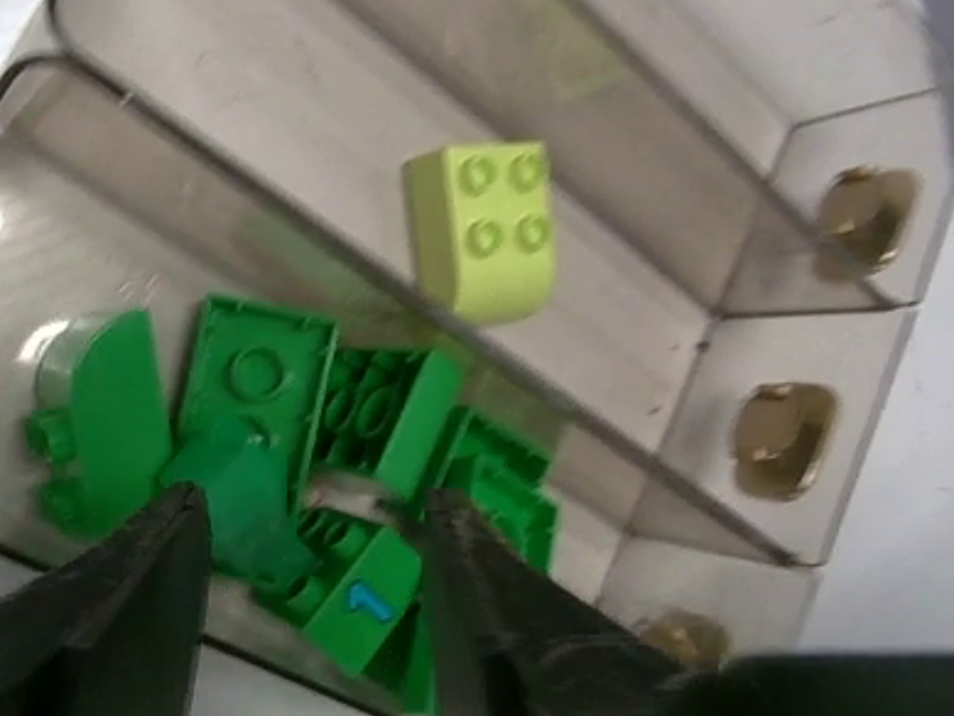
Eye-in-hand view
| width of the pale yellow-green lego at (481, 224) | 37mm |
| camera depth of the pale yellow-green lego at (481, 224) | 245mm |
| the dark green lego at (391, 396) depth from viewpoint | 217mm |
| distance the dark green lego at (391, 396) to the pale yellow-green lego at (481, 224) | 58mm |
